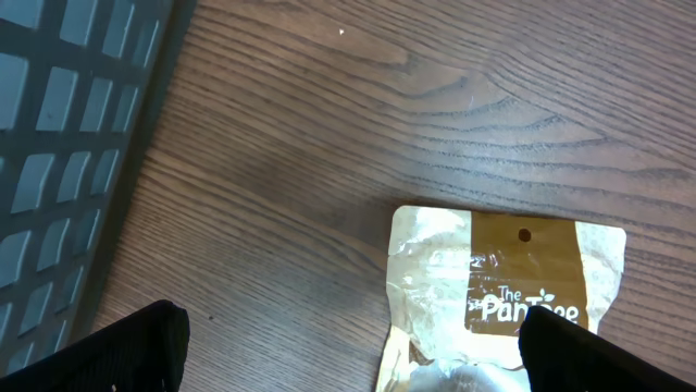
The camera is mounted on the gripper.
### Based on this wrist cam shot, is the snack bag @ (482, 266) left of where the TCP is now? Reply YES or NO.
NO.

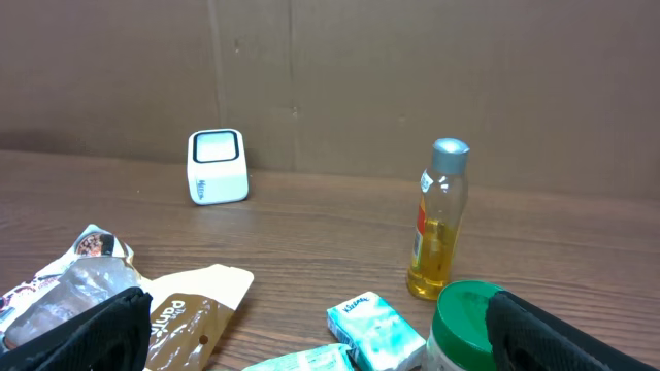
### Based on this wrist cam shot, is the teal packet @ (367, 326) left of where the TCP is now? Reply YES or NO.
NO.

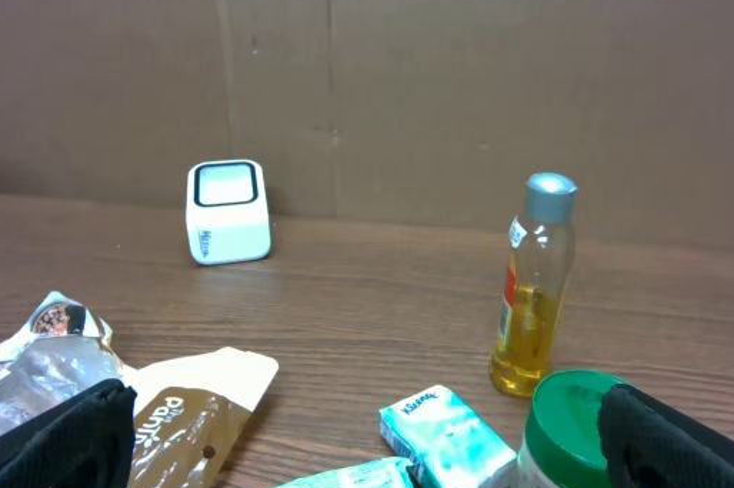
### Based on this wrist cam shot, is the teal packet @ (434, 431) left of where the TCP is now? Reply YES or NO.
NO.

